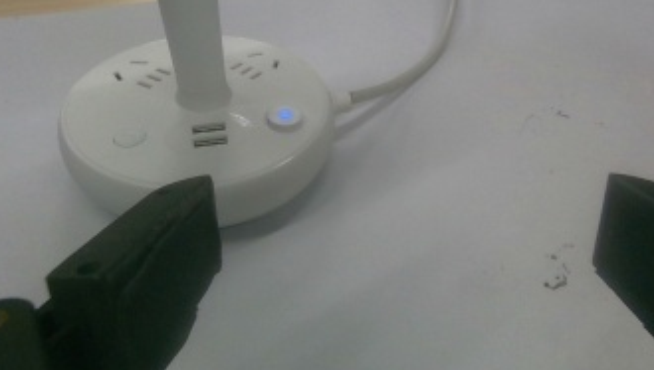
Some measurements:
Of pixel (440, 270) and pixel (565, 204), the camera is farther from pixel (565, 204).
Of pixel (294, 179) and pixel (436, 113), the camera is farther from pixel (436, 113).
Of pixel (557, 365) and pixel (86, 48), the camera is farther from pixel (86, 48).
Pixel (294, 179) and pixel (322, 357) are 7.0 centimeters apart.
